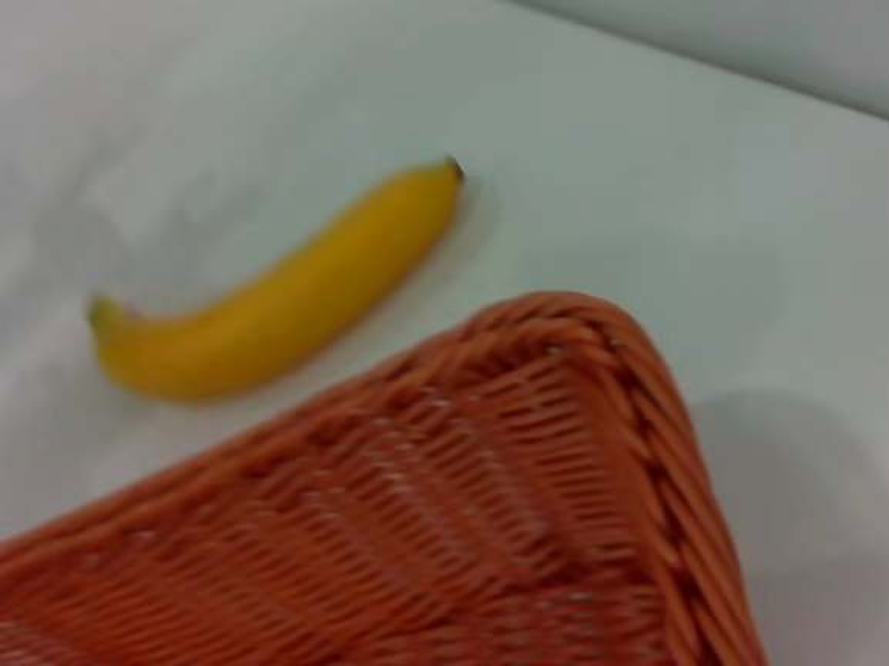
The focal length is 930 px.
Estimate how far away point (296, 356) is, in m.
0.40
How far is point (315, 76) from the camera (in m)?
0.51
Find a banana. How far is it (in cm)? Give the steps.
Location: (276, 298)
Opposite edges: (103, 370), (447, 231)
Size in the image = √((447 − 103)² + (370 − 231)²) = 371 px
Actual size ≈ 16.1 cm
Depth = focal length × actual size / size in the image = 930 × 16.1 / 371 = 40.4 cm
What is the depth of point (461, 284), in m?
0.40
